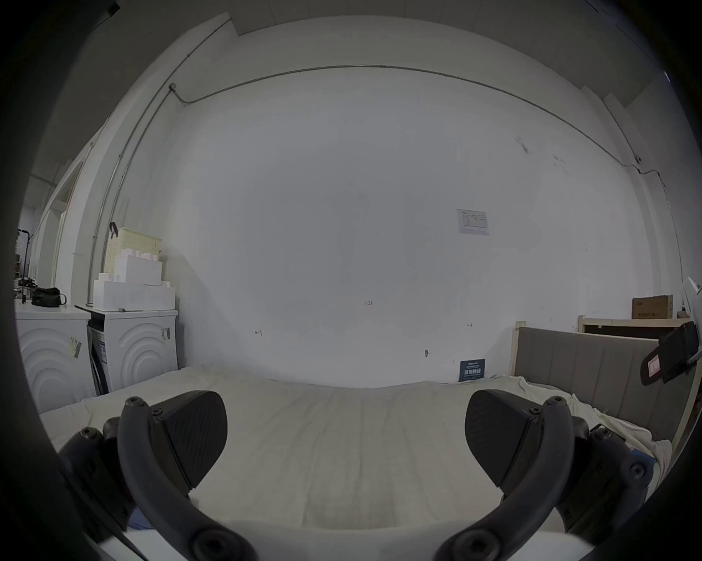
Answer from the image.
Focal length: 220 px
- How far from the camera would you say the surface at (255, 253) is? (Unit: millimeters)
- 1244 millimeters
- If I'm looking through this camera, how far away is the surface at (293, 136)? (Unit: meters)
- 1.331 meters
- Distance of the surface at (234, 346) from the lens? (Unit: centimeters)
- 118.4 centimeters
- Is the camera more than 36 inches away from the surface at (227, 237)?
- yes
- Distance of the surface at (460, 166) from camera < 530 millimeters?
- no
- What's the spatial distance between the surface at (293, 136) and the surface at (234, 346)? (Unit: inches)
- 59.2 inches
